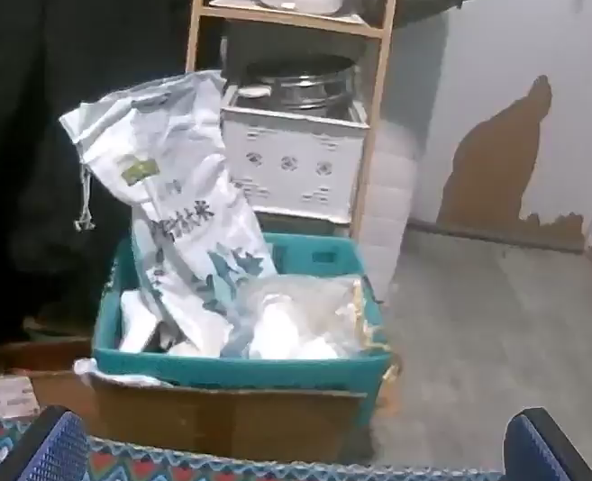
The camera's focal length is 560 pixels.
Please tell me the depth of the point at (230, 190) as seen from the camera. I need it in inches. 30.0
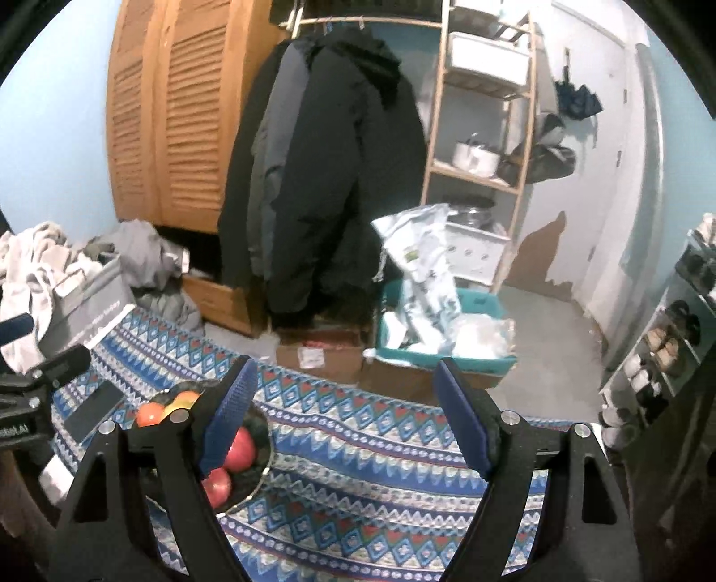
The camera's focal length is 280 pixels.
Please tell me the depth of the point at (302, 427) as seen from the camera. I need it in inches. 15.2
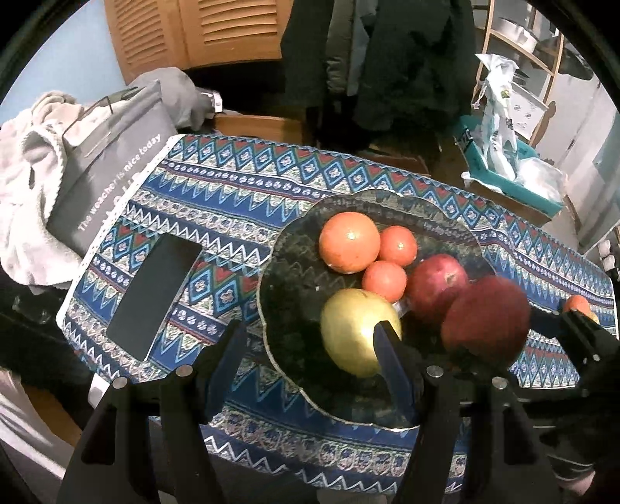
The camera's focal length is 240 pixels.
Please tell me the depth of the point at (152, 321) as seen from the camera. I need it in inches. 8.5
